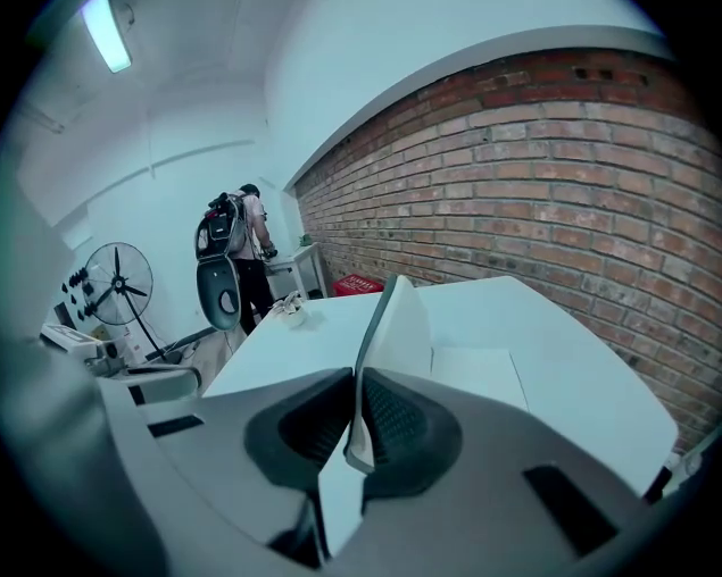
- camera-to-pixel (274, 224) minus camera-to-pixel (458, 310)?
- 148.8 centimeters.
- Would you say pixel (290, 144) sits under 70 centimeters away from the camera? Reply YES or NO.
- NO.
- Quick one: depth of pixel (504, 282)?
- 43.4 centimeters.
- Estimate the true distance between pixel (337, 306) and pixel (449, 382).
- 33.7 centimeters.
